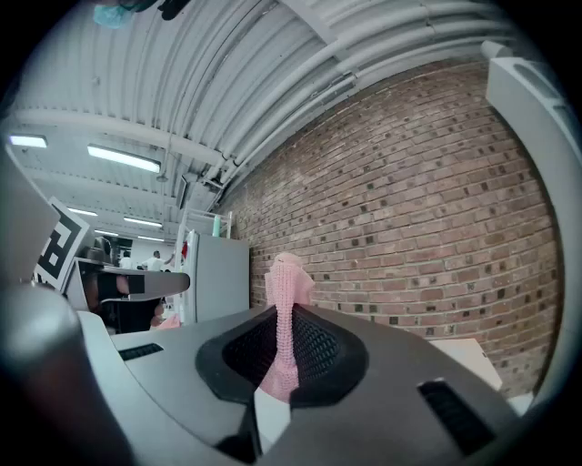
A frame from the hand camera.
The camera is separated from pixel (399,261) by 540 mm.
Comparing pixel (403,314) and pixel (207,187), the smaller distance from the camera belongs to pixel (403,314).
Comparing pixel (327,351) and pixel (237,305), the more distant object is pixel (237,305).
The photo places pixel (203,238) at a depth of 1006 mm.
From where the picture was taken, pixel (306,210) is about 993 mm away.
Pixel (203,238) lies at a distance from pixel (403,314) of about 1380 mm.
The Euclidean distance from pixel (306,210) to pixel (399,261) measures 676 mm.
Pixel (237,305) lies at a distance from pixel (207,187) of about 1885 mm.
